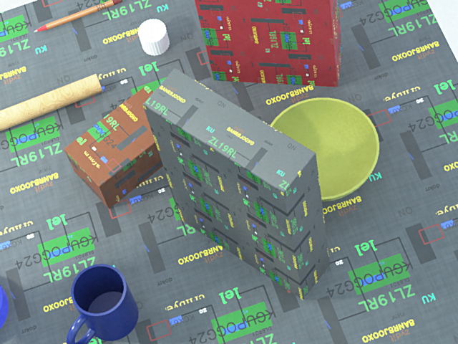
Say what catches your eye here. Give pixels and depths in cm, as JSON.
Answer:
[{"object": "pen", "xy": [79, 14], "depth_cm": 183.1}, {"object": "mug", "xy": [100, 298], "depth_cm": 163.1}]

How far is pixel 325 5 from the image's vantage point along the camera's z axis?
1576mm

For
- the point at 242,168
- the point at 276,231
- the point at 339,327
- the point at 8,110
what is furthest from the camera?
the point at 8,110

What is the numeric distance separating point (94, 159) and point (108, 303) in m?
0.18

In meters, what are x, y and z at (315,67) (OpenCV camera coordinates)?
(0.110, -0.132, 1.701)

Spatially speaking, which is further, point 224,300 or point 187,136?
point 224,300

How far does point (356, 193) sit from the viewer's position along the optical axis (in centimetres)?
166.2

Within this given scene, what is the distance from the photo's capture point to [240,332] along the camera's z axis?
1.59 meters

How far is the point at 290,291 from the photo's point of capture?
63.26 inches

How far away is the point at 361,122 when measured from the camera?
1.67 m

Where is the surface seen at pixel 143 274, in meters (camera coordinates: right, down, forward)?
(-0.105, 0.126, 1.644)

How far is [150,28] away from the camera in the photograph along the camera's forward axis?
5.827ft

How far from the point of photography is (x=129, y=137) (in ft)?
5.46

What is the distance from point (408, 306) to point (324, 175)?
0.663 ft

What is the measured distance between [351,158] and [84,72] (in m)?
0.38

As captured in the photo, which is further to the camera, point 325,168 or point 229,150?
point 325,168

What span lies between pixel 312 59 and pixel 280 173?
0.35 metres

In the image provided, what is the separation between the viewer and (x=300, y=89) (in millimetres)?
1742
